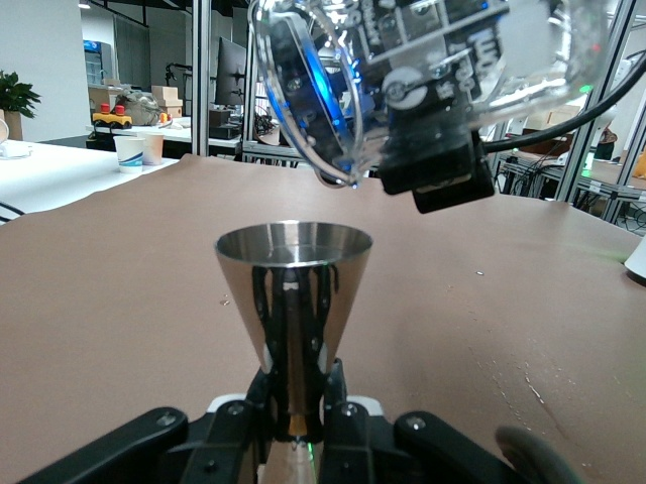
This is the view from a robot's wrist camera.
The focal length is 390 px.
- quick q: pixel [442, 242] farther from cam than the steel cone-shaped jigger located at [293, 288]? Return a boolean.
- True
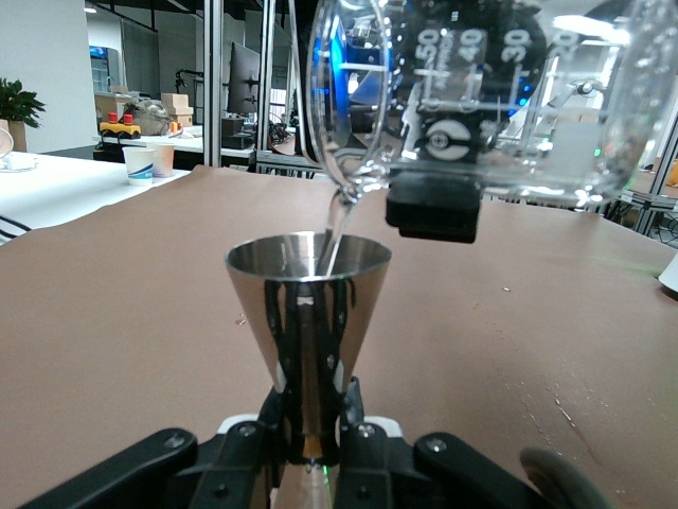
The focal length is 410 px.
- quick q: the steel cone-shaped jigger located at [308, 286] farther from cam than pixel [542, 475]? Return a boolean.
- False
